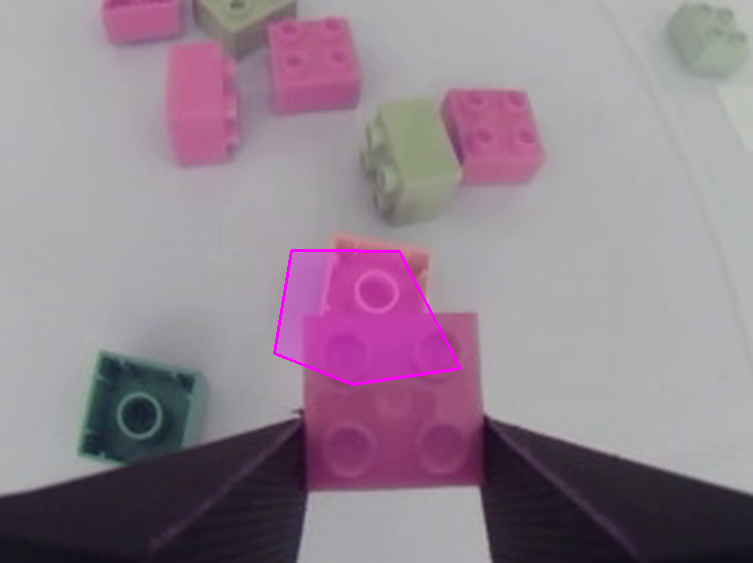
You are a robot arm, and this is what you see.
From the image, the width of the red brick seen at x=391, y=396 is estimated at 29 mm.
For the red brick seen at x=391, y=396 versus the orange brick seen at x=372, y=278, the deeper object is the orange brick.
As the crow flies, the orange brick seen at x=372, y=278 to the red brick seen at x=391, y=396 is 92 mm.
